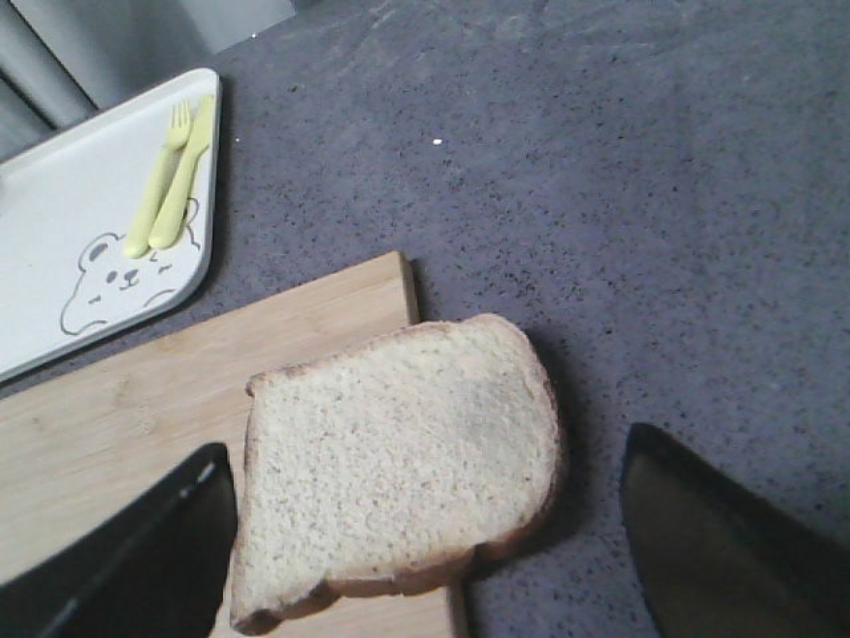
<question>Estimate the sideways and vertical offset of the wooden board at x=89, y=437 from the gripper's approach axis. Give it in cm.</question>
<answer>Move the gripper 18.4 cm to the left and 12.2 cm down.</answer>
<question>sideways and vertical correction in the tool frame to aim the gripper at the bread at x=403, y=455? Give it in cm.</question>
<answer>To line the gripper up with the bread at x=403, y=455 in its own frame, it should move 1.1 cm to the left and 7.6 cm down.</answer>
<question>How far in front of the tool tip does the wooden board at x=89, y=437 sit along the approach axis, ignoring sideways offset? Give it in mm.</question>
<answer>210 mm.</answer>
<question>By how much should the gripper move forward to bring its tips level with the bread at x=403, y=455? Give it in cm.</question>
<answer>Something like 12.4 cm.</answer>
